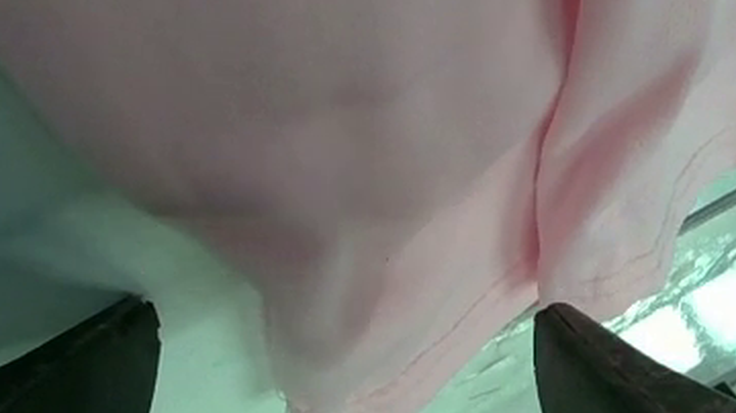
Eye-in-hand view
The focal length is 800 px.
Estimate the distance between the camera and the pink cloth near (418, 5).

roughly 0.11 m

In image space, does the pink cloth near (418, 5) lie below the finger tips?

no

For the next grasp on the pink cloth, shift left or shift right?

right

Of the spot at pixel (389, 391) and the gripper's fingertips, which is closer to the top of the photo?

the gripper's fingertips

